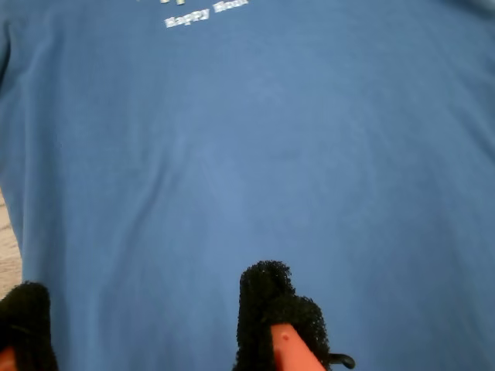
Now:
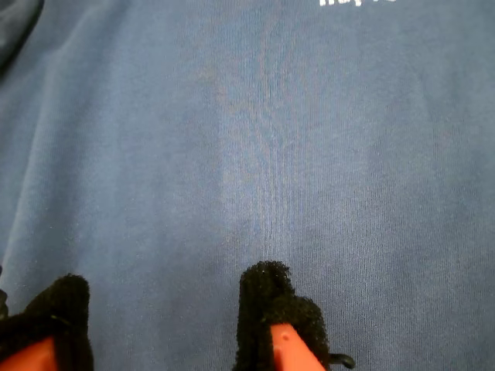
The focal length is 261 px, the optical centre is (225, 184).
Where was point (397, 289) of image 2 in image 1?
[219, 165]
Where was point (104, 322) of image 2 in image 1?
[84, 210]
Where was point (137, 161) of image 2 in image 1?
[86, 128]
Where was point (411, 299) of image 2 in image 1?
[226, 168]
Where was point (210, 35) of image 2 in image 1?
[116, 52]
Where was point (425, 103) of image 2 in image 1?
[227, 75]
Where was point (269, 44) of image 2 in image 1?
[148, 53]
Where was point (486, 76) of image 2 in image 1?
[257, 54]
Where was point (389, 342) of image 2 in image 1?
[218, 188]
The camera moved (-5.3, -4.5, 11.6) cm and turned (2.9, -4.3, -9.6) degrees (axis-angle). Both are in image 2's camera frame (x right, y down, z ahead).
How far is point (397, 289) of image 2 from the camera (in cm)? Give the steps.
Match in image 1: (219, 165)
Lens distortion: small
Without the rotation = (219, 165) rotated by (-2.9, 4.3, 9.6) degrees = (241, 179)
Disparity in x = 241 - 397 = -156 px
Pixels from centre = 241 - 225 = 16 px
Depth = (focal length × move right - pixels from centre × move ahead) / disparity = (261 × (-5.3) - 16 × 11.6) / (-156) = (-1383.3 - 185.6) / (-156) = -1568.9 / (-156) = 10.1 cm
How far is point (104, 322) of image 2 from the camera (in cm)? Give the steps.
Match in image 1: (84, 210)
Lens distortion: small
Without the rotation = (84, 210) rotated by (-2.9, 4.3, 9.6) degrees = (104, 201)
Disparity in y = 201 - 322 = -121 px
Pixels from centre = 201 - 184 = 17 px
Depth = (focal length × move down - pixels from centre × move ahead) / disparity = (261 × (-4.5) - 17 × 11.6) / (-121) = (-1174.5 - 197.2) / (-121) = -1371.7 / (-121) = 11.3 cm
